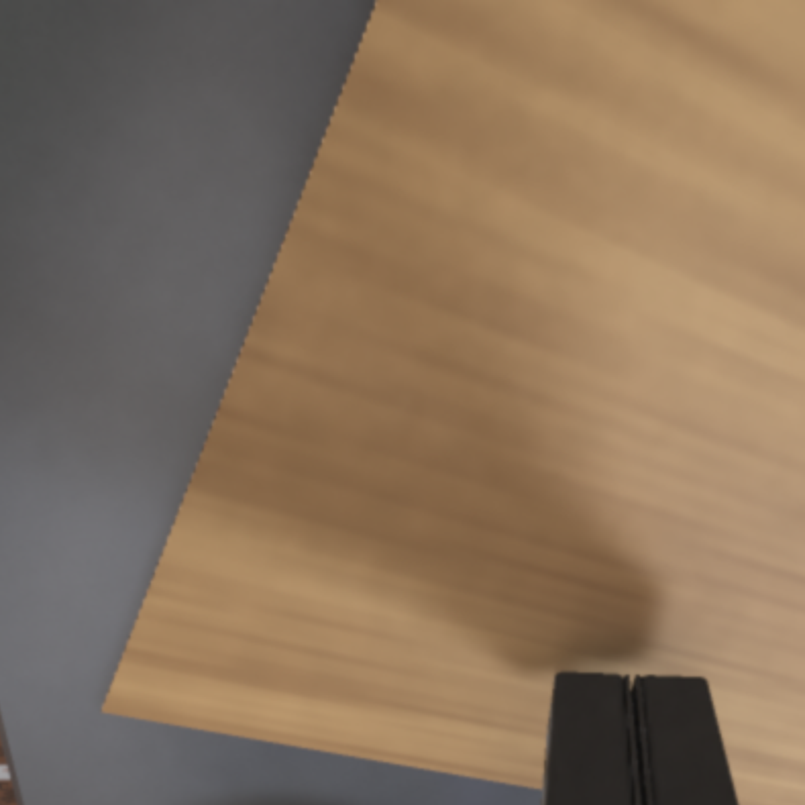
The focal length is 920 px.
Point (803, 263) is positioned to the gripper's right.
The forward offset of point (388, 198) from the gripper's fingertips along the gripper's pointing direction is 0.8 cm.
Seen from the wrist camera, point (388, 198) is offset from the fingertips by 2.9 cm left.
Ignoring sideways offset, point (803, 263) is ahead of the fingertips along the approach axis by 1.2 cm.
